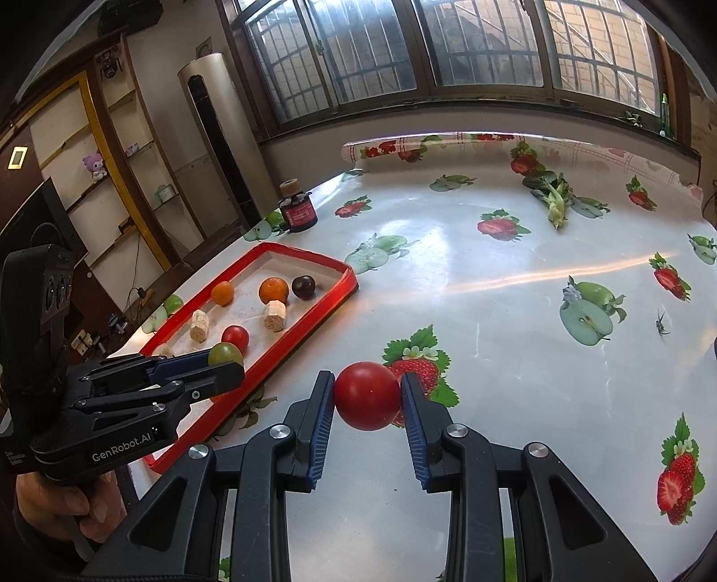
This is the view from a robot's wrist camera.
What's nearer the camera in this picture, the point at (432,180) or the point at (575,357)?
The point at (575,357).
What's nearer the camera in this picture, the point at (304,75) or the point at (259,122)?
The point at (304,75).
What's nearer the camera in this picture, the point at (446,333) or the point at (279,115)?
The point at (446,333).
Less than 400 centimetres between the lens and the point at (301,177)? True or false?
True.
